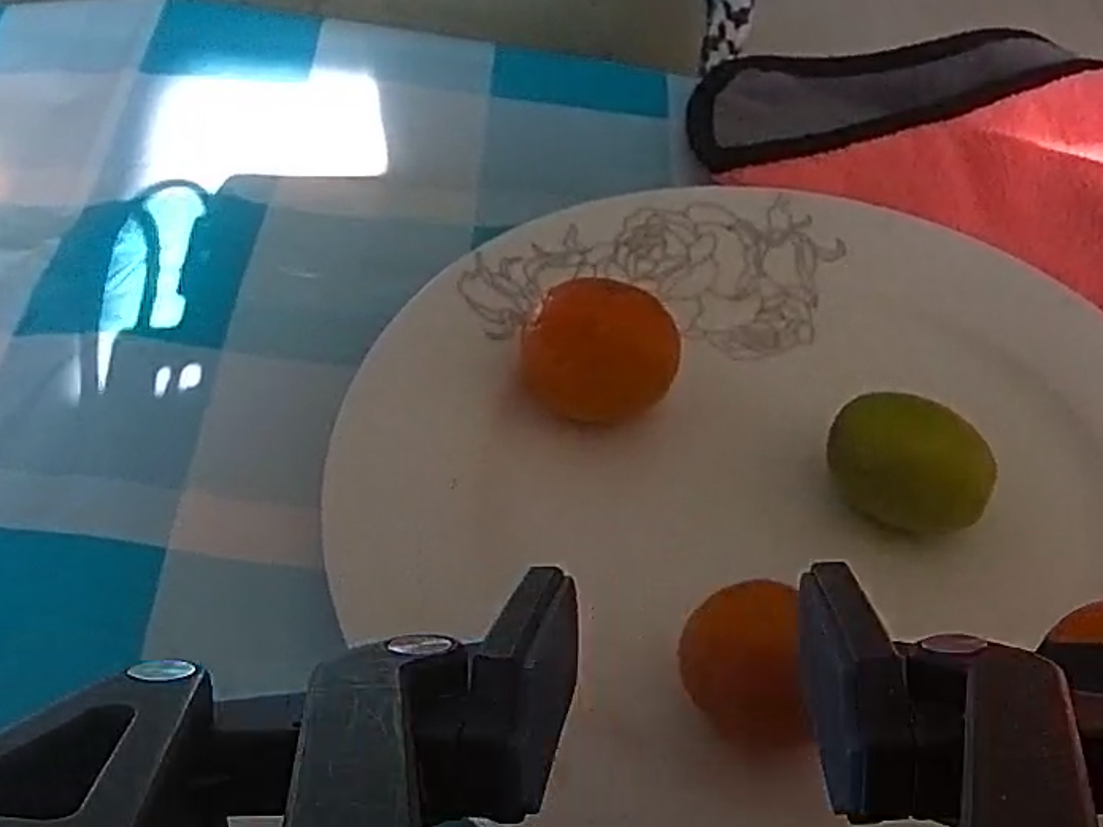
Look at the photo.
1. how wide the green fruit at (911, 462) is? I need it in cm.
Approx. 4 centimetres
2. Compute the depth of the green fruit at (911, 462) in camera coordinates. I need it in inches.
Approx. 9 inches
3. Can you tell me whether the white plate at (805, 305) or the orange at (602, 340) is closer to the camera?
The orange
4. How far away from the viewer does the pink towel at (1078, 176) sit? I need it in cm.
Approx. 34 centimetres
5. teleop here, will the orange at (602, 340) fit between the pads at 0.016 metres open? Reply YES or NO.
NO
